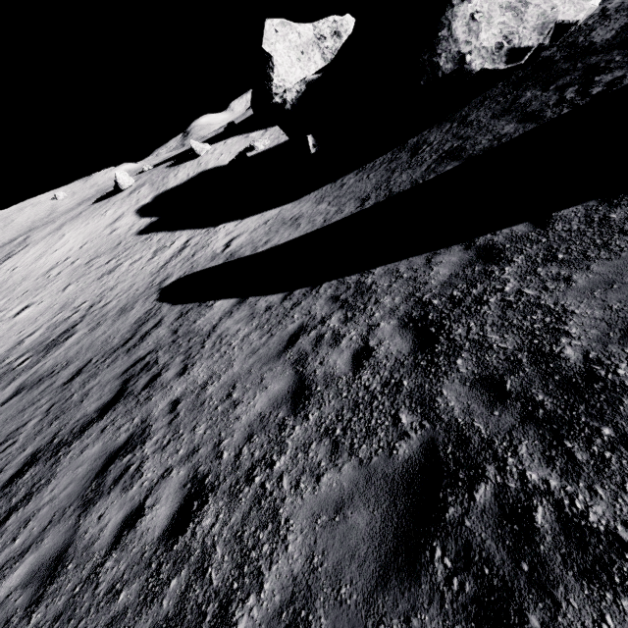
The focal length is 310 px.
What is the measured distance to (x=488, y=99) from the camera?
13.4 m

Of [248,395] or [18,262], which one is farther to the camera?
[18,262]

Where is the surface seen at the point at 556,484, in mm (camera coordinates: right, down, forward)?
(1925, 1349, 2488)

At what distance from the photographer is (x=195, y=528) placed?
3.83 m

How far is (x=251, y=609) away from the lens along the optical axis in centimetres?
281

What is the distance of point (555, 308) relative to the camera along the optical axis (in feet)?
12.8

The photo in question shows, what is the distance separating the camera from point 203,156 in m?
32.7

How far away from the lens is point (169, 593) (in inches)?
130

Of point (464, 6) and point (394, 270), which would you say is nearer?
point (394, 270)

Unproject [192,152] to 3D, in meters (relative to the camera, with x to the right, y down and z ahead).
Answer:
(-13.79, -18.36, 35.72)

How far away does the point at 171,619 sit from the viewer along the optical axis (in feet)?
10.1

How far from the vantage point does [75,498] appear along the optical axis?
5.42 m

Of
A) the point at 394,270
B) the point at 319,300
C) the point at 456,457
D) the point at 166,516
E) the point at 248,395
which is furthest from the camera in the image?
the point at 319,300

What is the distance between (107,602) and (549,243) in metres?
7.64

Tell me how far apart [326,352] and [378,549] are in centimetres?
322

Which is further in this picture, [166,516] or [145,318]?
[145,318]

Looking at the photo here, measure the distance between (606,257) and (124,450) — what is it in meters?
8.39

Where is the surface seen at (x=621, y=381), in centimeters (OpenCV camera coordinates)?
(279, 61, 285)

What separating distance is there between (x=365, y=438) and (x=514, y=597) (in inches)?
73.3

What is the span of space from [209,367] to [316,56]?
33934 millimetres

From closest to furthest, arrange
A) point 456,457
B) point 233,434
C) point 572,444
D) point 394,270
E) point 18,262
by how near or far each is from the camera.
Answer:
point 572,444, point 456,457, point 233,434, point 394,270, point 18,262

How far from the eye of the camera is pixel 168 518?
416 cm

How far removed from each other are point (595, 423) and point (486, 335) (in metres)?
1.60
